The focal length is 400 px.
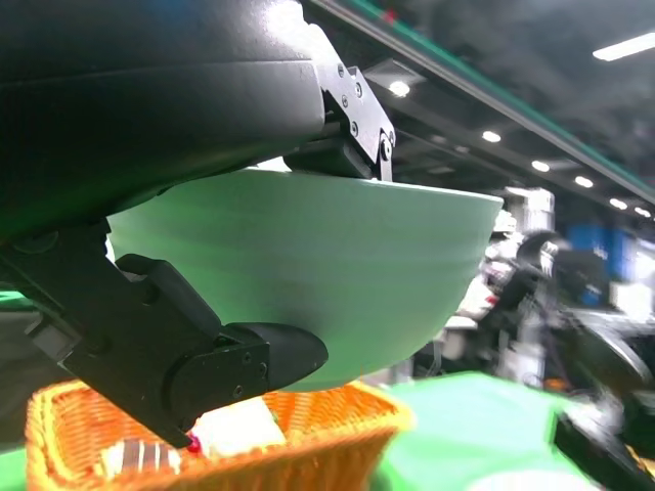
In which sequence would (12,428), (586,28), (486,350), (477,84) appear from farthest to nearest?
(477,84) > (586,28) > (486,350) > (12,428)

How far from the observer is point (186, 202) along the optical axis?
0.095 m

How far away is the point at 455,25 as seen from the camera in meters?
3.886

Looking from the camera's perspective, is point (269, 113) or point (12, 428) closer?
point (269, 113)

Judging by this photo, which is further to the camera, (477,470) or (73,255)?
(477,470)

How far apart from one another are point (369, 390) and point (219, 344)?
0.375 meters

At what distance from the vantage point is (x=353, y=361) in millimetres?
120

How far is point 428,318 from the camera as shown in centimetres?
12.4

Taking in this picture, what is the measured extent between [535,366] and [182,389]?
2.993 meters

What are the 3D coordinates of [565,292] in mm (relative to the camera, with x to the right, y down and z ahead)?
(1981, 393, 3410)

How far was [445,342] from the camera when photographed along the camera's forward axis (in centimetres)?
204.1

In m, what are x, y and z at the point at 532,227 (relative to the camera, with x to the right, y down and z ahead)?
(1.395, -0.133, 2.808)

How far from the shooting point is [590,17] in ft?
11.970

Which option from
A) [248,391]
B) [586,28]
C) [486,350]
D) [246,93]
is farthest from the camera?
[586,28]

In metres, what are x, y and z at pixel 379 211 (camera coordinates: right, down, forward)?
(0.011, -0.008, 0.097)

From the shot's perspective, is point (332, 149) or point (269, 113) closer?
point (269, 113)

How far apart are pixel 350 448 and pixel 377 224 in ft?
0.917

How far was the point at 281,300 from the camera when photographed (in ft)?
0.339

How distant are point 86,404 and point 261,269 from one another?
13.82 inches

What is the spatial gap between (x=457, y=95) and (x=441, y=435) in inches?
189.72

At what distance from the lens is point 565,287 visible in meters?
3.407

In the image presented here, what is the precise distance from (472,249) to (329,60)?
6.7 centimetres

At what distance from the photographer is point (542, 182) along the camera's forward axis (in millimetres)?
6396
